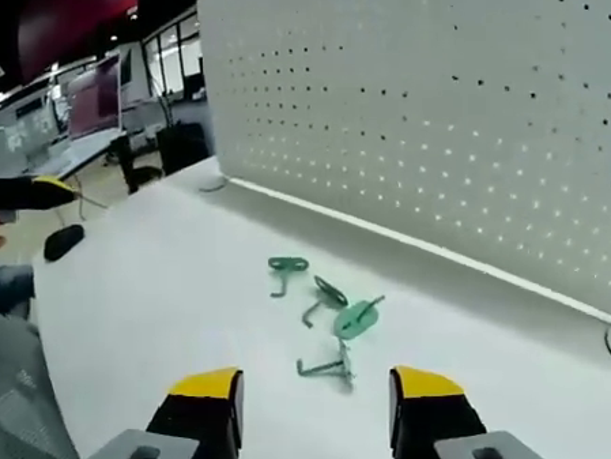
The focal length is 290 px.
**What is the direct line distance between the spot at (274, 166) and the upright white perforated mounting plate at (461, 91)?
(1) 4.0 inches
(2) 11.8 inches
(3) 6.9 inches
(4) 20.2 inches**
(2)

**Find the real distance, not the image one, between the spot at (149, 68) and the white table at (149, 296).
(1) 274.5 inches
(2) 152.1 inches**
(1)

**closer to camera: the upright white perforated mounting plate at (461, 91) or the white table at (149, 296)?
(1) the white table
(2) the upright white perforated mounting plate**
(2)

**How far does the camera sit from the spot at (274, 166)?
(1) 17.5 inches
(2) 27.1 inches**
(1)

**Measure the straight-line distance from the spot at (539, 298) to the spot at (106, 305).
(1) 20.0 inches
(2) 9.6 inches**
(1)

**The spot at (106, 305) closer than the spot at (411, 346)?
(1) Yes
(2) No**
(2)

